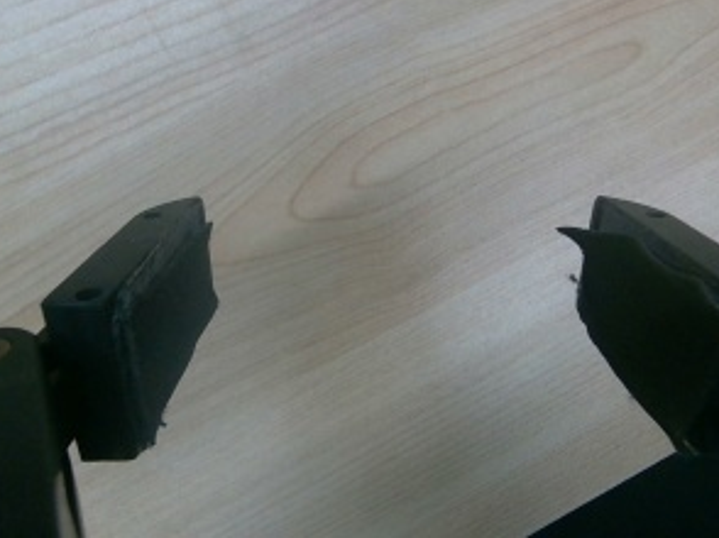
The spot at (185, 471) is 0.000 m above the table.
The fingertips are 0.060 m off the table.
